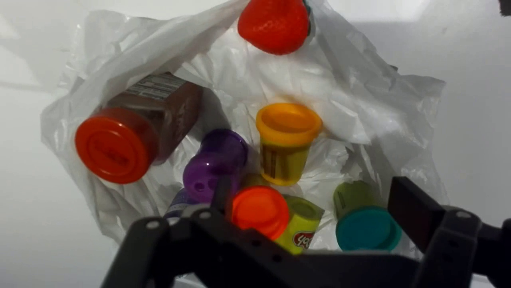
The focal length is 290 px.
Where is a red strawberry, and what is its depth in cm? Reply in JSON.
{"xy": [275, 28], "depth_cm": 17.7}
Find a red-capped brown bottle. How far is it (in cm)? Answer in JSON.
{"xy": [139, 128], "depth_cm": 16.5}
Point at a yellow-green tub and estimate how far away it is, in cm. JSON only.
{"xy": [299, 228], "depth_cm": 26.9}
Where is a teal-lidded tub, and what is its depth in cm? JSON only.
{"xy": [367, 224], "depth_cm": 23.6}
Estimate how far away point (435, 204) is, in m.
0.127
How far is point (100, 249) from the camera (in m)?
0.386
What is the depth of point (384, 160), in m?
0.219
